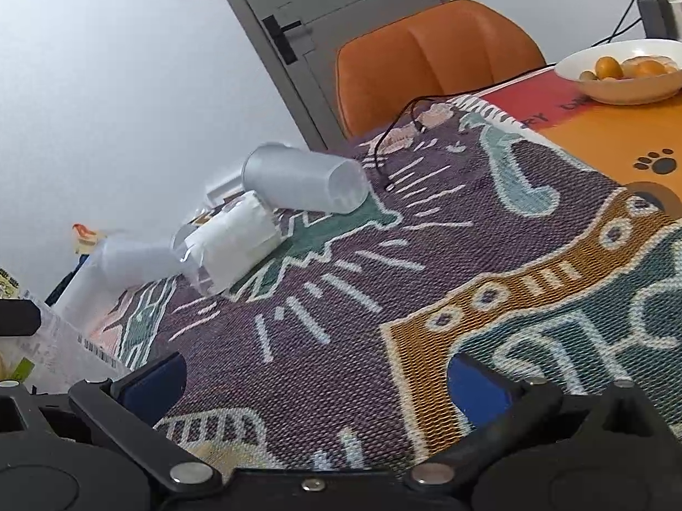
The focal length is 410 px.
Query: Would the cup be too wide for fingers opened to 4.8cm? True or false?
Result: true
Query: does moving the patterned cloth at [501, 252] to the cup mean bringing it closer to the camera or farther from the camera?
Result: farther
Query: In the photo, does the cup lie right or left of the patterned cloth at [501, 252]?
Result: left
